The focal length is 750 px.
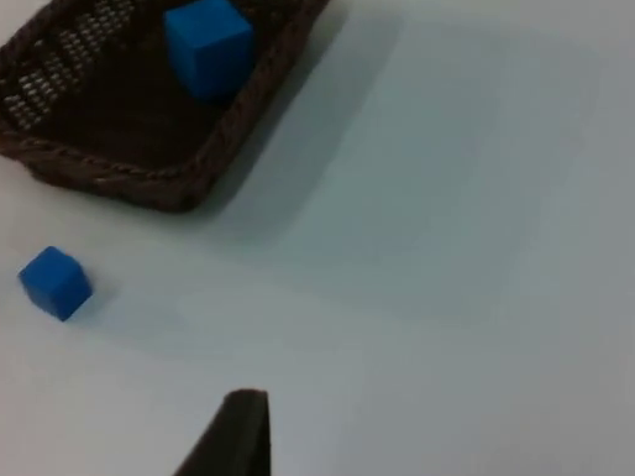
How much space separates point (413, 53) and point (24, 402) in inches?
16.07

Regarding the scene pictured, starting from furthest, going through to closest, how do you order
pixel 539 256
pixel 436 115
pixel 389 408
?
pixel 436 115, pixel 539 256, pixel 389 408

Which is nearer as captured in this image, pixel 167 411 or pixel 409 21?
pixel 167 411

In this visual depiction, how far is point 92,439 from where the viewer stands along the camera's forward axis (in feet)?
1.364

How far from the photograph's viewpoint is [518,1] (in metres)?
0.683

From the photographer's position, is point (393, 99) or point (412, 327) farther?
point (393, 99)

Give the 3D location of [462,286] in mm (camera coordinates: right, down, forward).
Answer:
(92, 31, 480)

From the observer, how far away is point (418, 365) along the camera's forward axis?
44.3 cm

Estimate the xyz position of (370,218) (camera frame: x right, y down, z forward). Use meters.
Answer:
(0.036, -0.014, 0.519)

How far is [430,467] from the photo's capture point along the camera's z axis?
40.2 cm

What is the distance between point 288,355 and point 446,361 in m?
0.093

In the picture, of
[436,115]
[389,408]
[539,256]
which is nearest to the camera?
[389,408]

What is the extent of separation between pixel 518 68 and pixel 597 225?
17.2 cm

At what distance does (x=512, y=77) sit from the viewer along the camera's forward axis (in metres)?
0.615

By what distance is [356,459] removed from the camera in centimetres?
40.6

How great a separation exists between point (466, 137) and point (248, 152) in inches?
6.45

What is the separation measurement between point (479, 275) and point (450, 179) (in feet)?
0.284

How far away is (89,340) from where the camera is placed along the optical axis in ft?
1.502

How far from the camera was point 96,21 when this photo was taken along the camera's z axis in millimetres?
600

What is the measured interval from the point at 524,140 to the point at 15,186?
37.5 centimetres

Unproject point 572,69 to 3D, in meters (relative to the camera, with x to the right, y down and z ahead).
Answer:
(0.207, -0.136, 0.620)

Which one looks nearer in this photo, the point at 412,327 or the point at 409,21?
the point at 412,327

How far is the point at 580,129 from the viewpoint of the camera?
0.574m
